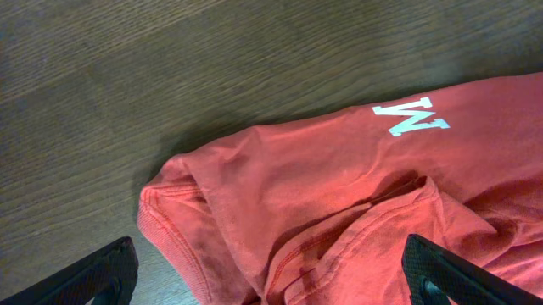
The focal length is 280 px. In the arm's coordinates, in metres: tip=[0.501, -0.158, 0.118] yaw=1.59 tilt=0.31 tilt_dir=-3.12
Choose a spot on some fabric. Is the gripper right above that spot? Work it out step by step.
Fabric: pixel (282, 211)
Going straight down, the gripper lands at: (271, 177)
Offset right in the picture ≈ 0.008 m
Offset up in the picture ≈ -0.026 m
Picture right, in the arm's axes = (cos(yaw), sin(yaw)) = (cos(1.59), sin(1.59)) = (-0.019, 1.000)
Picture up, in the arm's axes = (-sin(yaw), cos(yaw)) = (-1.000, -0.019)
Move = offset right × picture right + offset up × picture up = 0.008 × (-0.019, 1.000) + (-0.026) × (-1.000, -0.019) = (0.026, 0.008) m
Goal = tip + move = (0.501, -0.158) + (0.026, 0.008) = (0.527, -0.150) m
Length of the move = √(0.026² + 0.008²) = 0.027 m
Lined up (within 0.02 m)? 0.027 ≥ 0.02, so no
